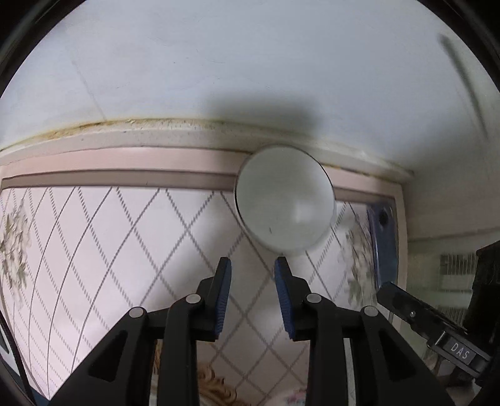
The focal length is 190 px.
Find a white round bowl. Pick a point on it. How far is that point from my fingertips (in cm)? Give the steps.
Where the fingertips would meet: at (250, 262), depth ≈ 13.1 cm
White round bowl: at (287, 188), depth ≈ 20.7 cm
Ahead = object depth - fingertip depth = 20.7 - 13.1 = 7.6 cm
Right of the fingertips ≈ 4.0 cm
Down from the fingertips ≈ -6.1 cm
Total distance = √(ahead² + right² + down²) = √(7.6² + 4.0² + (-6.1)²) = 10.5 cm
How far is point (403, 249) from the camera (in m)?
0.313
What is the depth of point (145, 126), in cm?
18.5
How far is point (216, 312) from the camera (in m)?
0.075
